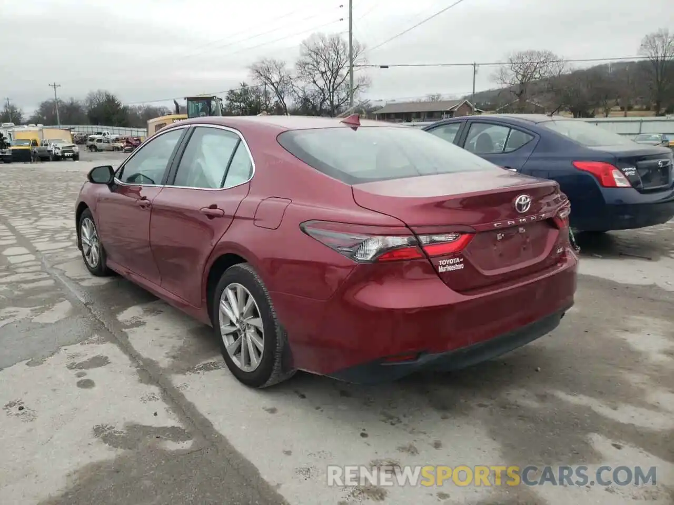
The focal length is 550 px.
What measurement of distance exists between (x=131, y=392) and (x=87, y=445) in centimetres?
53

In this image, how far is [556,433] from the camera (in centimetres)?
267

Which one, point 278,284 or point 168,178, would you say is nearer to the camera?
point 278,284

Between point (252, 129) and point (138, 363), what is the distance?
5.43ft

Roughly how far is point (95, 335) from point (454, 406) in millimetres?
2615

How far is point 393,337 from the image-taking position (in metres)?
2.40

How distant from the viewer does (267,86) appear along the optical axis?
7144cm

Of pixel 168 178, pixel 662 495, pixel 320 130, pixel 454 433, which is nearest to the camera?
pixel 662 495

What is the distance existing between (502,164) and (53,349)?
16.2 feet

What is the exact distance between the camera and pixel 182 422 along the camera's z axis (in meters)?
2.80

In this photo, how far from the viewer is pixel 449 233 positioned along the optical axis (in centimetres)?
245

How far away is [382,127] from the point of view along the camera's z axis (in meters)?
3.71

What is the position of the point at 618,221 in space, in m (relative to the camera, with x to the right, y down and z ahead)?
(2.86, -0.31, 5.58)

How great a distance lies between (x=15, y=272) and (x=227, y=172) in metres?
3.66

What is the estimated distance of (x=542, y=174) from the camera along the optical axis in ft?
19.4

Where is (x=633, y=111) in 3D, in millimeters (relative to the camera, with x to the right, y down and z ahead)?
(31263, -14841, 57812)

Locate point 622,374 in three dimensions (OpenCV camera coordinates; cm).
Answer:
(171, 73, 329)

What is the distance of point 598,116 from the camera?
57125 millimetres

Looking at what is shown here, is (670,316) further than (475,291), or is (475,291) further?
(670,316)

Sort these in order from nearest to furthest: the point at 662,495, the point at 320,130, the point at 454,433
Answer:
the point at 662,495 → the point at 454,433 → the point at 320,130

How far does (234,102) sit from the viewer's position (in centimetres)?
7069

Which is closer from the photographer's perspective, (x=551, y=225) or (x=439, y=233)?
(x=439, y=233)

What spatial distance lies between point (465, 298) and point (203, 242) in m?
1.64
